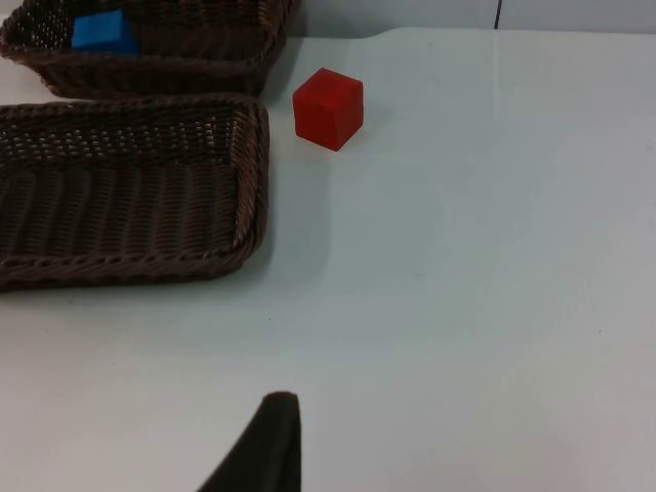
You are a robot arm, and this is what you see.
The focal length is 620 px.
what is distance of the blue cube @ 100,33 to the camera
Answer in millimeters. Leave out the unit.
622

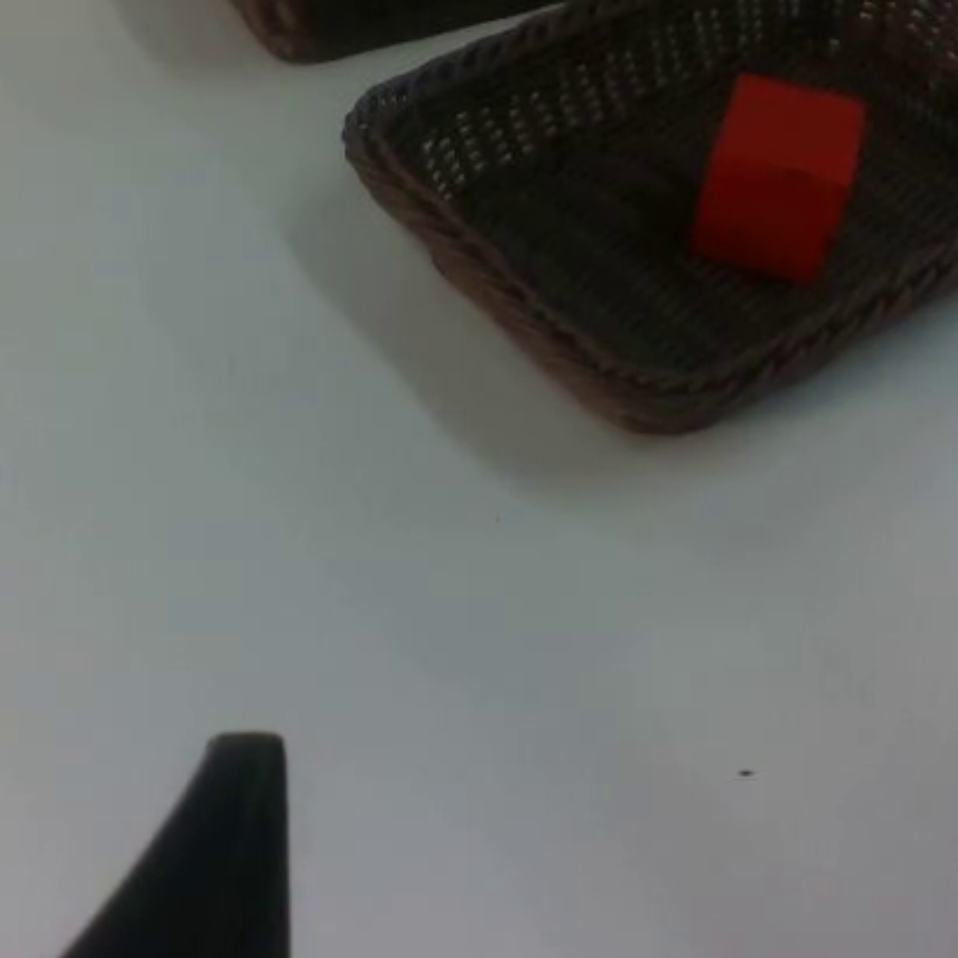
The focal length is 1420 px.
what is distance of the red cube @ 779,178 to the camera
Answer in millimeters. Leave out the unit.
511

